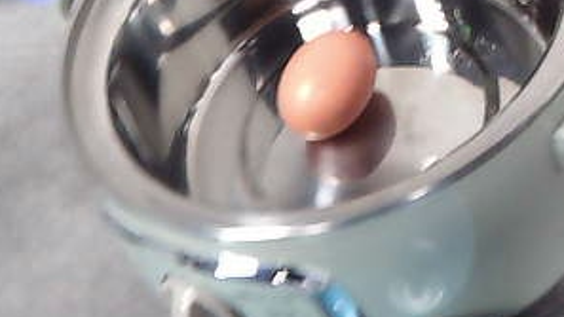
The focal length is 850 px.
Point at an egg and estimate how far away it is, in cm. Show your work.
Position in the image: (325, 88)
Edges: (326, 35), (326, 137)
Apparent size = 137 - 35 = 102 px
Real size ≈ 4.9 cm
Depth = focal length * real size / apparent size = 850 * 4.9 / 102 = 40.8 cm
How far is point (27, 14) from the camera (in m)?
0.660
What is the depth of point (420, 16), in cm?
45.0
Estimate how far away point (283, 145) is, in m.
0.457
